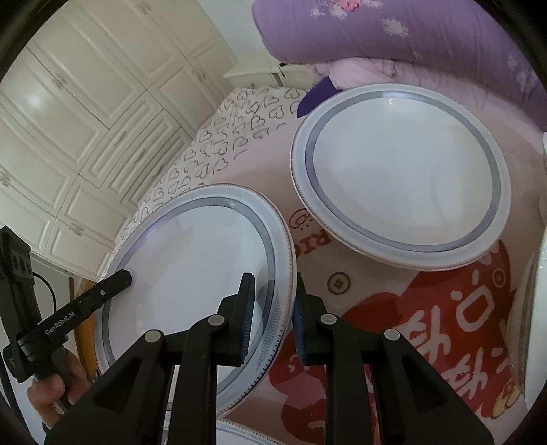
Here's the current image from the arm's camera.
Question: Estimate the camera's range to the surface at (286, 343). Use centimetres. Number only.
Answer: 13.6

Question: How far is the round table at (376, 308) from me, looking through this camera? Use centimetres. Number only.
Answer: 12.2

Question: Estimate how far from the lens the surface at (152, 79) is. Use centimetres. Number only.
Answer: 109.4

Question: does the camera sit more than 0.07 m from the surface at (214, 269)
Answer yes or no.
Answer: yes

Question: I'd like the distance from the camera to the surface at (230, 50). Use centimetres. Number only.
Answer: 135.1

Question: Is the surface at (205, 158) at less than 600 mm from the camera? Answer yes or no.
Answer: no

